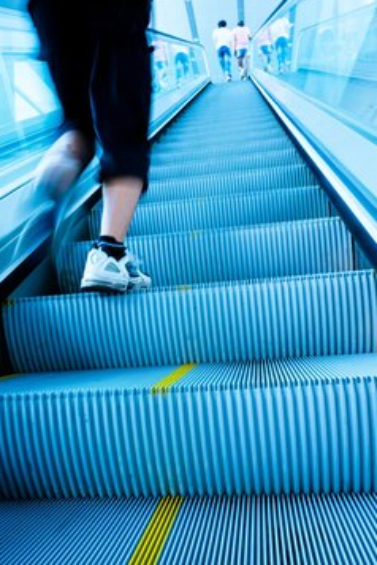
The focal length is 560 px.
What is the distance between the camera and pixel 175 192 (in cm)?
331

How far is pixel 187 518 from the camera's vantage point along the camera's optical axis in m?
1.21

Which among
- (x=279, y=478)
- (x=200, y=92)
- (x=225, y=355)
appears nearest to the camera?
(x=279, y=478)

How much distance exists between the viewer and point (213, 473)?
1.31m

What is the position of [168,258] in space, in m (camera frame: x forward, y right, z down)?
(2.41, -0.09, -0.10)

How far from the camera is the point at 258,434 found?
130 cm

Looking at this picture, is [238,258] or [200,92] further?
[200,92]

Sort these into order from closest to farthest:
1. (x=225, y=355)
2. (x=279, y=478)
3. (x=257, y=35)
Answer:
(x=279, y=478) → (x=225, y=355) → (x=257, y=35)

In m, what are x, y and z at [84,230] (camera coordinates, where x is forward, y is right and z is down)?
(2.91, -0.54, -0.27)

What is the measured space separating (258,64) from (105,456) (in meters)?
13.6

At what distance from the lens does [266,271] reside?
2.30 m

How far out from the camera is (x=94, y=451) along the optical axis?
135cm

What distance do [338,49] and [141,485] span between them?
14.3 ft

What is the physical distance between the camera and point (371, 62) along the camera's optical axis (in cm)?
355

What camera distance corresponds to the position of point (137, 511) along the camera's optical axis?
125 centimetres

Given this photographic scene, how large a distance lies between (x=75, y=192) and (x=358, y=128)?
4.86ft

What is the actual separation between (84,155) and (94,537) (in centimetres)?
148

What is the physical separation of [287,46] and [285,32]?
0.21 m

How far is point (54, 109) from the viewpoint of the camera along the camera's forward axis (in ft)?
12.2

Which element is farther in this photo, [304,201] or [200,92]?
[200,92]

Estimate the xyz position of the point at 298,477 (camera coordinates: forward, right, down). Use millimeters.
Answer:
(1282, 252, 445)

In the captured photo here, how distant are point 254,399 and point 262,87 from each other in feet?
24.0
